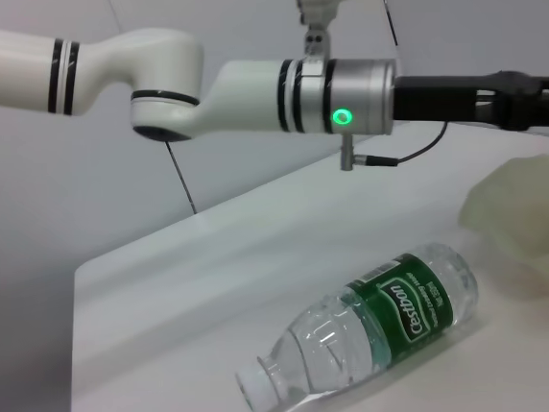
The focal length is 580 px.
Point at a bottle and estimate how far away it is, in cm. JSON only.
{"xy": [381, 327], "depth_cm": 38.2}
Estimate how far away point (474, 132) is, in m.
0.813
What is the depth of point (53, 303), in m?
0.862
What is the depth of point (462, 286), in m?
0.402
